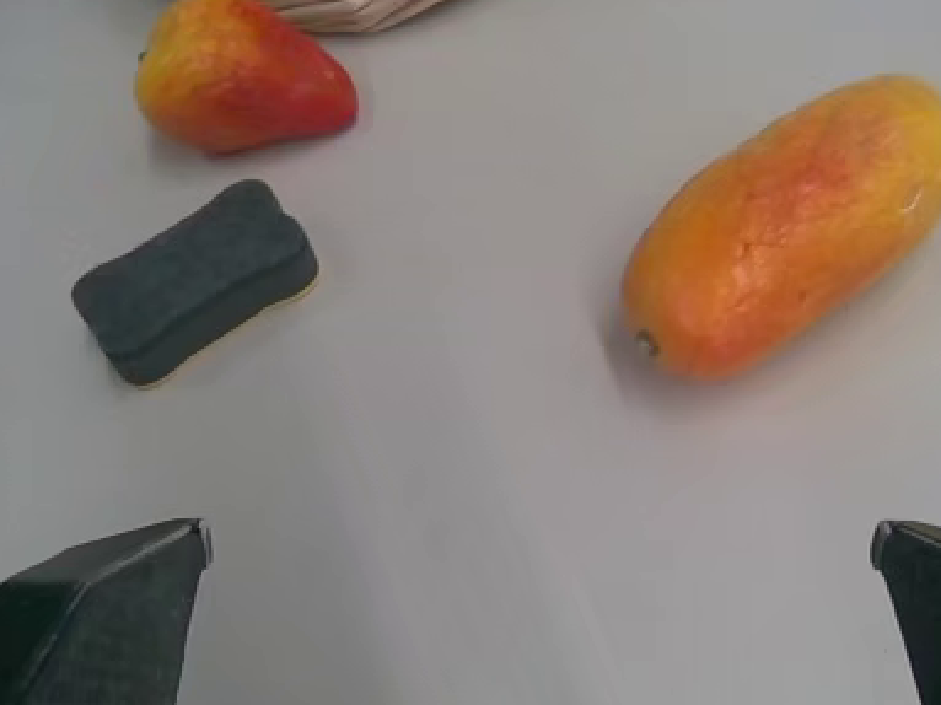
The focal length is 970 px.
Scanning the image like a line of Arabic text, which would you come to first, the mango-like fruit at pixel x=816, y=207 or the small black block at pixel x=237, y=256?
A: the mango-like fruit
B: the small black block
A

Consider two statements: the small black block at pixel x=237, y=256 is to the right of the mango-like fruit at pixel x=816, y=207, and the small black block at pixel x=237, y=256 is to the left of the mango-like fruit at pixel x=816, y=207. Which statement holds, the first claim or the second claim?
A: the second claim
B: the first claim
A

